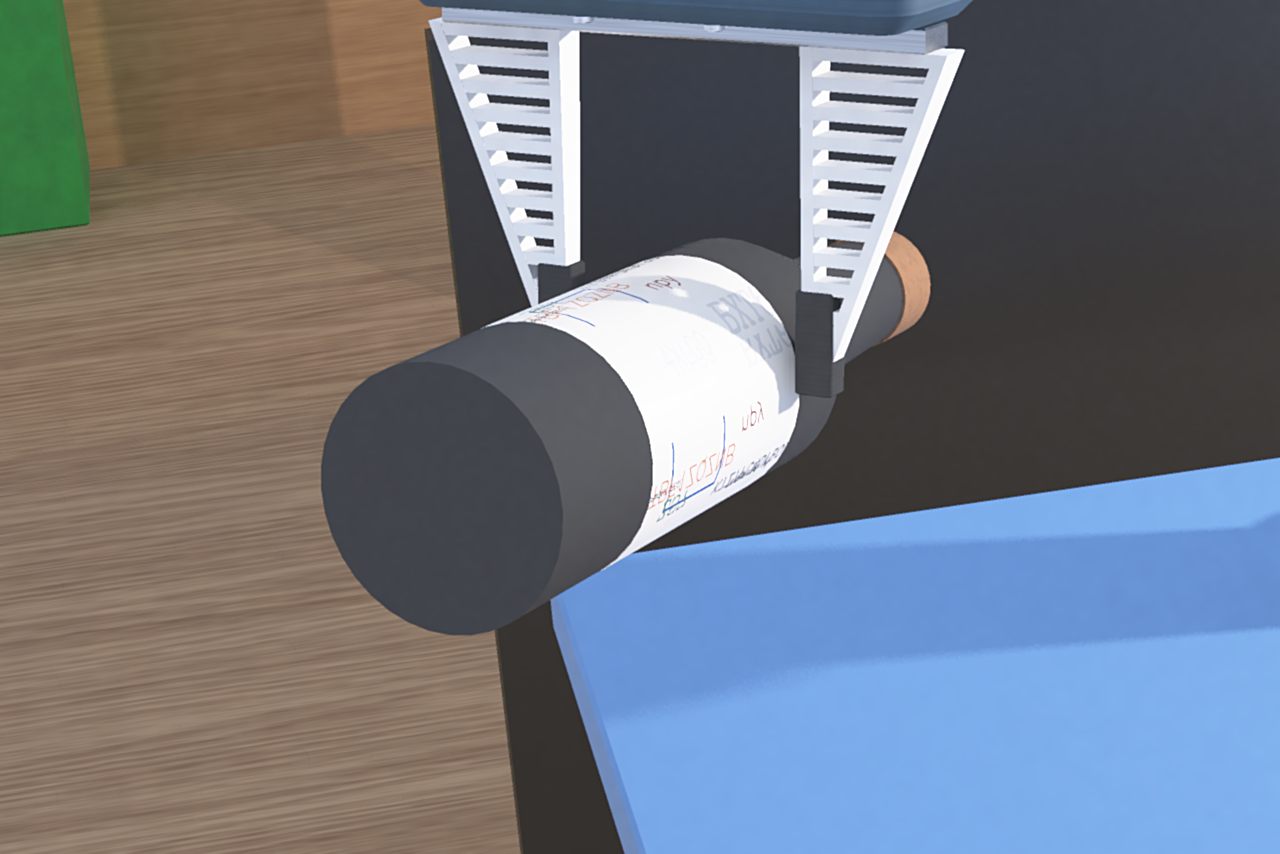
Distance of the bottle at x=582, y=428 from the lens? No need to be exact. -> ~653 millimetres
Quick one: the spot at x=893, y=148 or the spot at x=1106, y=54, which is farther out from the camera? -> The spot at x=1106, y=54
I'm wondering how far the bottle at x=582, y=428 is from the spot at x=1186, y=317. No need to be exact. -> ~851 millimetres
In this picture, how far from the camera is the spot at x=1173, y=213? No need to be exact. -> ~1437 millimetres
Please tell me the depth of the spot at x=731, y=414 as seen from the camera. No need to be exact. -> ~708 millimetres
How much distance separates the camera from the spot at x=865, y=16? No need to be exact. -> ~680 millimetres
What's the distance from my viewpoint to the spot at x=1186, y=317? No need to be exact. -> ~1458 millimetres
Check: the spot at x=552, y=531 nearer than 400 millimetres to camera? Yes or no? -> No
